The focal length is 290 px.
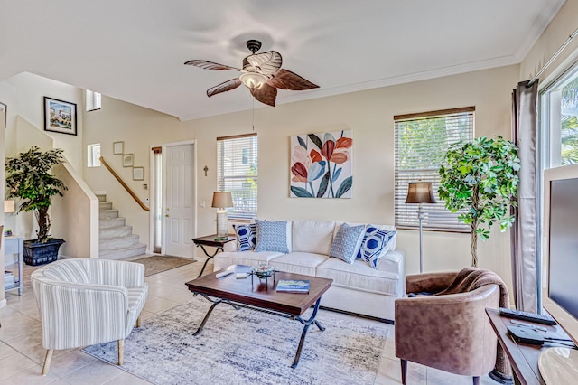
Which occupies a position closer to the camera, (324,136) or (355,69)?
(355,69)

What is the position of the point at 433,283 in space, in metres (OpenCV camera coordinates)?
(1.26, 0.79, 2.49)

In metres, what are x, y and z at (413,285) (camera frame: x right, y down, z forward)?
(1.10, 0.82, 2.51)

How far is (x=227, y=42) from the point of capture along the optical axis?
2.76 metres

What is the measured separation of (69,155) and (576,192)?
856 cm

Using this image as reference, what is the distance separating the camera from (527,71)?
285cm

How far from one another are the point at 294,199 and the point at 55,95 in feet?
20.2

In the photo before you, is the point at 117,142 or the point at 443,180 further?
the point at 117,142

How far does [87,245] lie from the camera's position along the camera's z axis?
475cm

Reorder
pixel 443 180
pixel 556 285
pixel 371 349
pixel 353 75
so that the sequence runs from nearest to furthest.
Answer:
pixel 556 285, pixel 371 349, pixel 443 180, pixel 353 75

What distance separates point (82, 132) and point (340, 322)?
7.43m

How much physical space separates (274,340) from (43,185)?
15.7 ft

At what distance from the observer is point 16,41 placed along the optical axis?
107 inches

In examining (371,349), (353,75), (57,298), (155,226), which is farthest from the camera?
(155,226)

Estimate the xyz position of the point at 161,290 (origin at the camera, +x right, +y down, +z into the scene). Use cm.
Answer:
(-169, 130, 378)

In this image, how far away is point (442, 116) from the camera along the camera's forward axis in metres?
3.42

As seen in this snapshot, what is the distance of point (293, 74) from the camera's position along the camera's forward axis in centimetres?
259

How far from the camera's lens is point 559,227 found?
1299 millimetres

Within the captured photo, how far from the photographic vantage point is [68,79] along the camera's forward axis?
3.60 metres

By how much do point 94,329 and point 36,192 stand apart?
3.95 metres

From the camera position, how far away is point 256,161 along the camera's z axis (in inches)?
186

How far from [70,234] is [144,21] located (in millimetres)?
4341

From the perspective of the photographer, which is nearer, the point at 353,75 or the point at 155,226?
the point at 353,75
